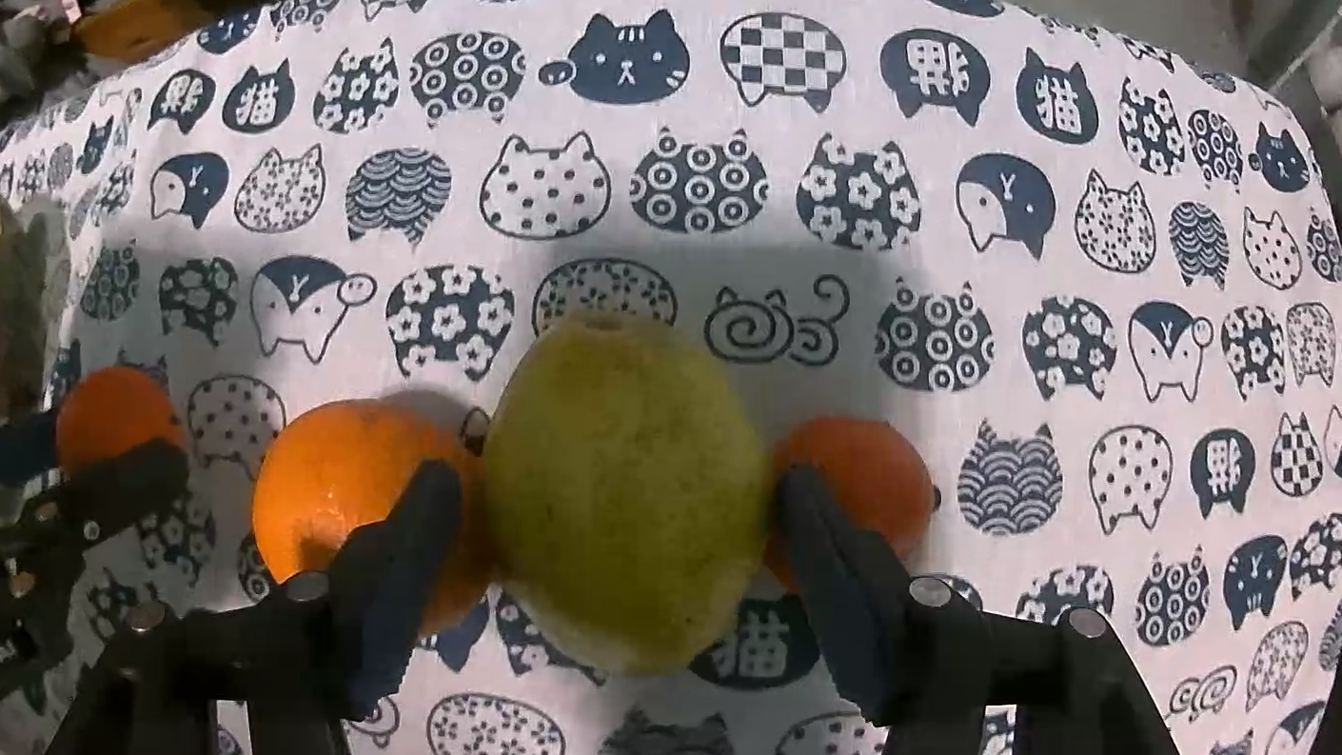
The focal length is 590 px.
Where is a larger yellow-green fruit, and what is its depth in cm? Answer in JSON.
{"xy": [628, 490], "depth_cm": 9.4}
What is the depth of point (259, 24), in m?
0.201
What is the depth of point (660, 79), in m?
0.177
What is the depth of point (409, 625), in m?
0.081
